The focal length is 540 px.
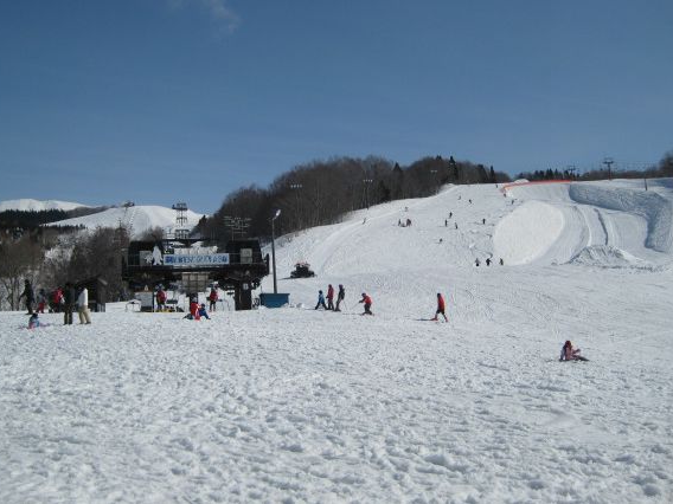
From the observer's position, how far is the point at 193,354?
13.7 metres

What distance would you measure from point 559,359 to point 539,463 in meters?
9.17

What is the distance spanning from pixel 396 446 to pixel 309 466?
1.28 m

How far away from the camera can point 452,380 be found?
1137 cm

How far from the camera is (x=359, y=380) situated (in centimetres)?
1113

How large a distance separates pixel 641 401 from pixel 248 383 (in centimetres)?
715

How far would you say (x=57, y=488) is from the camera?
18.5ft

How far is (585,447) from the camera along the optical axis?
7.03 meters

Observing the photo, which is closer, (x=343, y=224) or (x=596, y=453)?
(x=596, y=453)

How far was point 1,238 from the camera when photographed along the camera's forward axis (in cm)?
6434

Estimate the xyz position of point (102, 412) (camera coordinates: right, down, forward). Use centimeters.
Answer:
(-374, 256, 854)

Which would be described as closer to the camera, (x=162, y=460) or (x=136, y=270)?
(x=162, y=460)

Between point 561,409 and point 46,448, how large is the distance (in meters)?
7.66

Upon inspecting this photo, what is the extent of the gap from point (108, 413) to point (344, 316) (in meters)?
16.5

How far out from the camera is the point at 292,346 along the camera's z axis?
50.5 feet

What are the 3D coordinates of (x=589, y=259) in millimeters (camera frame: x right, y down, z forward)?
(18771, 580, 40595)

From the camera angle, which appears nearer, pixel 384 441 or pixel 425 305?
pixel 384 441

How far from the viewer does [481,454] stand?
22.2ft

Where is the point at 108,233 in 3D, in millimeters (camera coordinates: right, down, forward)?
(-33604, -2688, 78766)

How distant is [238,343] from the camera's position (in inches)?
614

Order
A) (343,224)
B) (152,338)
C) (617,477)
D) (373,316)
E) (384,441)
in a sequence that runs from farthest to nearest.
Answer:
(343,224)
(373,316)
(152,338)
(384,441)
(617,477)

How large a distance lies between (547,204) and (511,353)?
69583 millimetres

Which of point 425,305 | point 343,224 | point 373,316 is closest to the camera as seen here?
point 373,316
